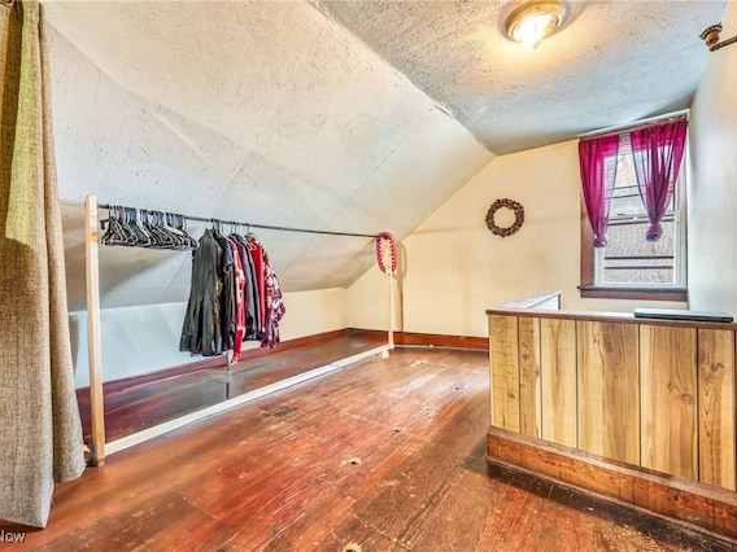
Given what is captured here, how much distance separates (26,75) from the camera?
1283 mm

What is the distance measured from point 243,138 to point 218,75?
43cm

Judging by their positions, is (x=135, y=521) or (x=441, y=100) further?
(x=441, y=100)

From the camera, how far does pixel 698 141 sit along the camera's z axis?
8.49ft

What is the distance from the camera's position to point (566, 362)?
1601 mm

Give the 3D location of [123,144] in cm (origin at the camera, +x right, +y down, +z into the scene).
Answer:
(-140, -75, 186)

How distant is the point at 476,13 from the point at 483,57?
41cm

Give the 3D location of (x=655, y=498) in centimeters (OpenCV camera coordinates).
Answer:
(123, 95, 139)

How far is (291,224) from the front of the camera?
328 cm

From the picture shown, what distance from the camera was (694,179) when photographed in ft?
9.07

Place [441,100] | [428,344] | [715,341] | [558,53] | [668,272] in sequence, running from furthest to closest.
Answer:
[428,344]
[668,272]
[441,100]
[558,53]
[715,341]

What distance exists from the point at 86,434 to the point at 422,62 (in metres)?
3.41

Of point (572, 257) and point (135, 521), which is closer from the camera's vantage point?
point (135, 521)

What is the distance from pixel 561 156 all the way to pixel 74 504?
15.7 feet

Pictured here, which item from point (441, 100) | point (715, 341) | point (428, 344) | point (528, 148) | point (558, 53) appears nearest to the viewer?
point (715, 341)

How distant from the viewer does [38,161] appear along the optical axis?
1308 millimetres

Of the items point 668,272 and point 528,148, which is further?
point 528,148

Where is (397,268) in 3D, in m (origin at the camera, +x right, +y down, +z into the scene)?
(0.44, -0.11, 4.85)

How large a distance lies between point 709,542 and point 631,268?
2802 millimetres

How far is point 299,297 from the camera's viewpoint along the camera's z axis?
4.66 metres

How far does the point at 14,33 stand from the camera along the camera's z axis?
1.28 meters

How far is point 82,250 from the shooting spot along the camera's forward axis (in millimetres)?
2285

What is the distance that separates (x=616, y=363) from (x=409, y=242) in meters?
3.43
